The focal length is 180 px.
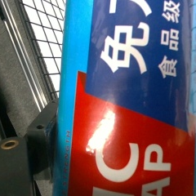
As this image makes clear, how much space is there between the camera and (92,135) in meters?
0.061

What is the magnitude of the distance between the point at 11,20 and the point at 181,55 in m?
1.290

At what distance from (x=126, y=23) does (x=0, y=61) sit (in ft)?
4.476

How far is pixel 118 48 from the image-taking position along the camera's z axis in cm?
5.9

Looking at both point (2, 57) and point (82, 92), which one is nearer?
point (82, 92)

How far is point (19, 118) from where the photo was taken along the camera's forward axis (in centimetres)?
123.5

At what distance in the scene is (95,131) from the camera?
2.38 inches

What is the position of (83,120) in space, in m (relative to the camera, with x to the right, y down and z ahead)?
(-0.005, 0.008, 0.062)

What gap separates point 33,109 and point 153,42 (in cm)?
119.2

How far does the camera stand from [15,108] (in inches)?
48.65

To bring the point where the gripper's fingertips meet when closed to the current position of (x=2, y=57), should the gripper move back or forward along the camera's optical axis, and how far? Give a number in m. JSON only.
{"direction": "forward", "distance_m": 1.100}

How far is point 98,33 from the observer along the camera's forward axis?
61 mm

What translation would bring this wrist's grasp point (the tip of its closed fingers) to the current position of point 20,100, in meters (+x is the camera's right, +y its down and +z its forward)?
(-0.530, 0.012, 1.090)

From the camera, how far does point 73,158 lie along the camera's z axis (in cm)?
6.3

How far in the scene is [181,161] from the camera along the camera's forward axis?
59mm

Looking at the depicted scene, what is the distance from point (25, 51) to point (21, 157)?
1171 millimetres

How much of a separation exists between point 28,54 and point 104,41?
1.159m

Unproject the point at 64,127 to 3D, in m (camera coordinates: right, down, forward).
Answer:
(-0.013, 0.011, 0.067)

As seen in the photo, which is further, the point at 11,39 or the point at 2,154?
the point at 11,39

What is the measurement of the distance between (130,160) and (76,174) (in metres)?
0.020

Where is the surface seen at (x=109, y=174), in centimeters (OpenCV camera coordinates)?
(0.4, 2.5, 5.8)

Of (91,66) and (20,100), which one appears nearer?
(91,66)

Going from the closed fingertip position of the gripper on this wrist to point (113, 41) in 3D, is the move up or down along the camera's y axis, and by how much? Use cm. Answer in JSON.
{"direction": "up", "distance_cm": 2.7}

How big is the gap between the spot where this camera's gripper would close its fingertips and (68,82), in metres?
0.054

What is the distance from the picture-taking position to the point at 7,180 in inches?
2.12
